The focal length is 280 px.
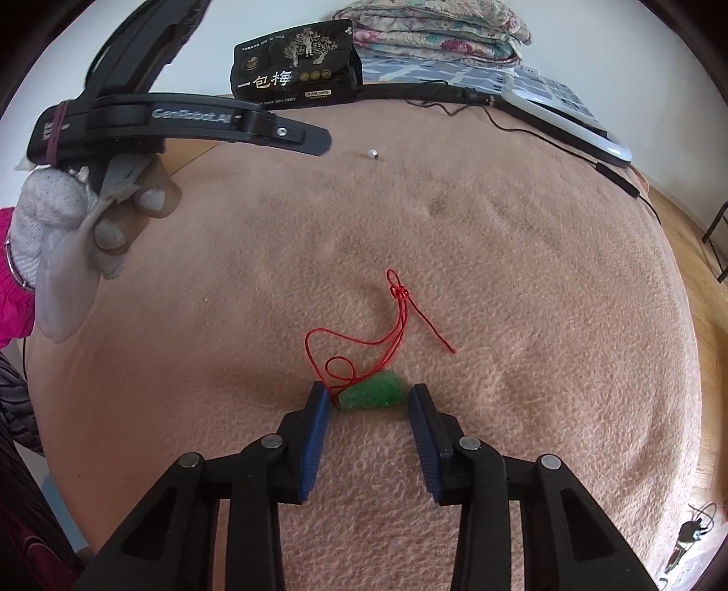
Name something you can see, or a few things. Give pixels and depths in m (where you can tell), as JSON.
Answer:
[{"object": "pink blanket", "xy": [523, 273], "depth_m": 0.149}, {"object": "green pendant", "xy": [374, 392], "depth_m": 0.119}, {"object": "red cord", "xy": [401, 292]}]

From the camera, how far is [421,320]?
0.460 feet

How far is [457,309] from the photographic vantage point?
0.141m

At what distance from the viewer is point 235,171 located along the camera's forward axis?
0.810 ft

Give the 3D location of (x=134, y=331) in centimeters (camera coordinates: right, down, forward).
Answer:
(-16.8, 1.1, 15.2)

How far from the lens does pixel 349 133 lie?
26.6cm

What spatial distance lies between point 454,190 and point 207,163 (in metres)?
0.298

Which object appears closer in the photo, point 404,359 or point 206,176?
point 404,359

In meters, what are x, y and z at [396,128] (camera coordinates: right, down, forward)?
(0.034, -0.213, 0.266)

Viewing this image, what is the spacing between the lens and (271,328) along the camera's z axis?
0.145m

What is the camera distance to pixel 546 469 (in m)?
0.059

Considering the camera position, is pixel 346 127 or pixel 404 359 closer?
pixel 404 359

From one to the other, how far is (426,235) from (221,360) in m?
0.142

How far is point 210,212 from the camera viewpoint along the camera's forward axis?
0.688 feet

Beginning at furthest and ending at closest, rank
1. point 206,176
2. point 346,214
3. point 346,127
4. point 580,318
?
1. point 346,127
2. point 206,176
3. point 346,214
4. point 580,318

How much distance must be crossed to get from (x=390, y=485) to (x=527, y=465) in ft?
0.189

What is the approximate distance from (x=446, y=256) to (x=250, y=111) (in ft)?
0.430

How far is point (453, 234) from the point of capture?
168 millimetres
